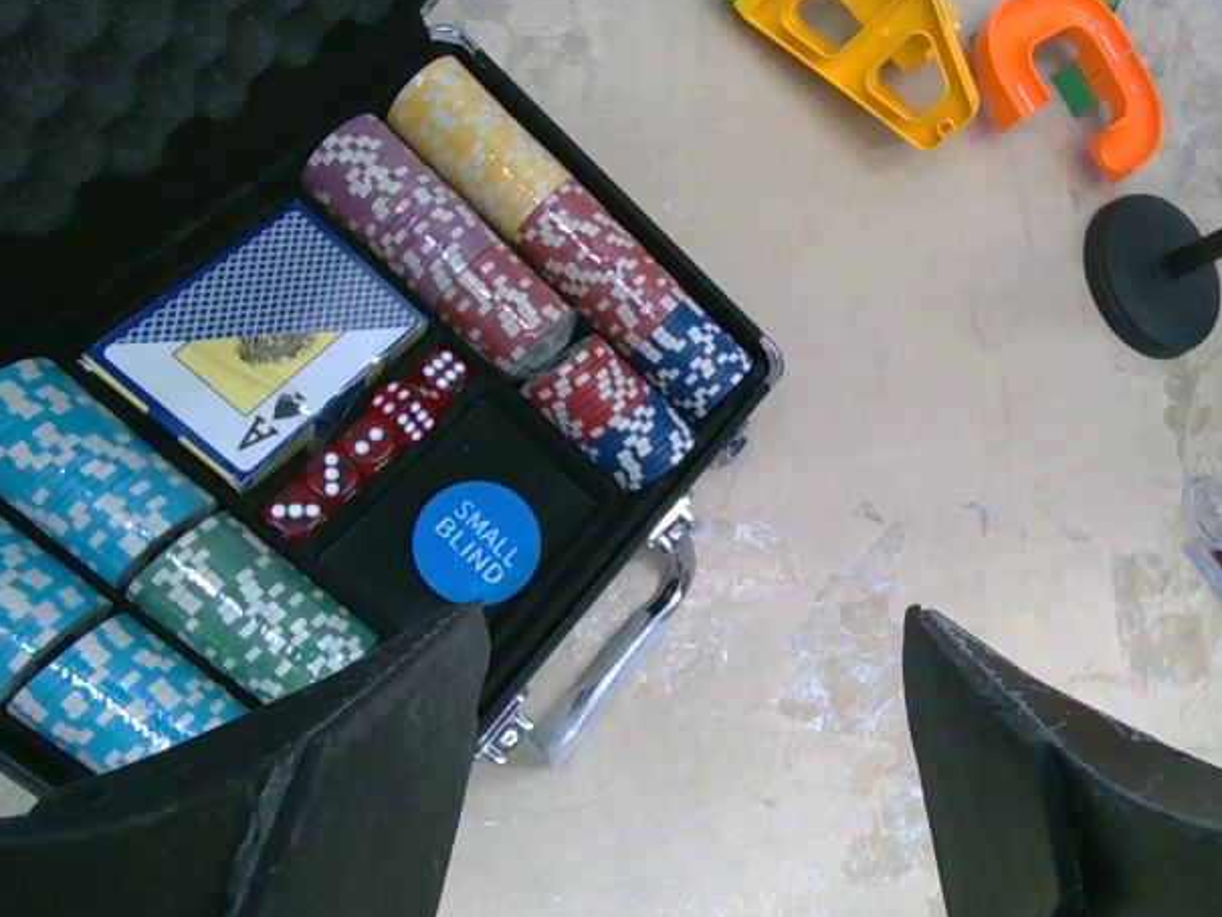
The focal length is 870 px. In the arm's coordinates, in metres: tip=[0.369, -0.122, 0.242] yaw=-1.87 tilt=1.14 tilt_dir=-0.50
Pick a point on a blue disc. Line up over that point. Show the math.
Blue disc: at (473, 532)
Going straight down, the gripper lands at: (487, 669)
Gap right in the picture ≈ -0.012 m
Gap up in the picture ≈ 0.052 m
Picture right, in the arm's axes = (cos(yaw), sin(yaw)) = (cos(-1.87), sin(-1.87)) = (-0.295, -0.956)
Picture up, in the arm's axes = (-sin(yaw), cos(yaw)) = (0.956, -0.295)
Move = gap right * picture right + gap up * picture up = -0.012 * (-0.295, -0.956) + 0.052 * (0.956, -0.295) = (0.053, -0.004) m
New position = tip + move = (0.369, -0.122) + (0.053, -0.004) = (0.422, -0.126) m
Length of the move = sqrt(0.053^2 + (-0.004)^2) = 0.053 m
Lined up to begin with (within 0.02 m)? 0.053 >= 0.02, so no
